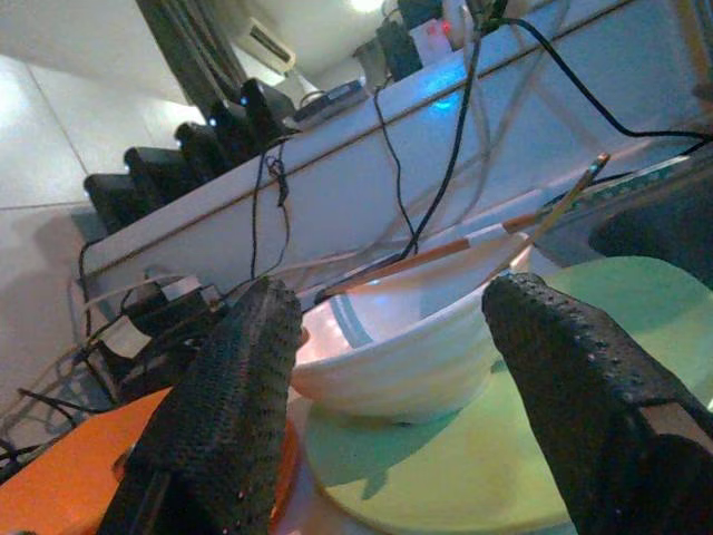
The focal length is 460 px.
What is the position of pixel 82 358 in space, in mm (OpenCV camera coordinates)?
(-385, 124, 620)

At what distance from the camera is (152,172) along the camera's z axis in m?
0.67

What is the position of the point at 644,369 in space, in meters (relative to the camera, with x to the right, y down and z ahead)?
(0.041, 0.015, 0.065)

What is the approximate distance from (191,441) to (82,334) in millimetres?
695

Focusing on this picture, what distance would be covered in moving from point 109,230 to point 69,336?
0.17 meters

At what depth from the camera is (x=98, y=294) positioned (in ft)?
2.23

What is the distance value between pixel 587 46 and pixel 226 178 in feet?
1.57

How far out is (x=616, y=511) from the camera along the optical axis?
63 mm

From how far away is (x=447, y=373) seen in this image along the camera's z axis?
8.78 inches

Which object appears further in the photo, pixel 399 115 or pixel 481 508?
pixel 399 115

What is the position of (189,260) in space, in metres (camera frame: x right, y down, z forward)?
(-0.251, -0.013, 0.661)

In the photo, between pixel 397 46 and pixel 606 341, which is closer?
pixel 606 341

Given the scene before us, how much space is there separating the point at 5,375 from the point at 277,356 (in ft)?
2.10

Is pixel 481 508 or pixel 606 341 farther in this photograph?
pixel 481 508

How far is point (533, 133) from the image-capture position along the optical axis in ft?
1.84

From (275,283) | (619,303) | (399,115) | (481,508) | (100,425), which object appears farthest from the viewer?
(399,115)

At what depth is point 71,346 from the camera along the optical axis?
2.044ft

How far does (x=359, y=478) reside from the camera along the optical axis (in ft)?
0.69

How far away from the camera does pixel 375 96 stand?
553 mm

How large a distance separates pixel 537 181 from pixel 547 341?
0.55 m

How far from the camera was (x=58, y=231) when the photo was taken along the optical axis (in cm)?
68.2

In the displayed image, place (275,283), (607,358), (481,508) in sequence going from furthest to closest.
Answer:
(481,508) > (275,283) > (607,358)

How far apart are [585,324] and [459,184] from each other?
53.4 cm
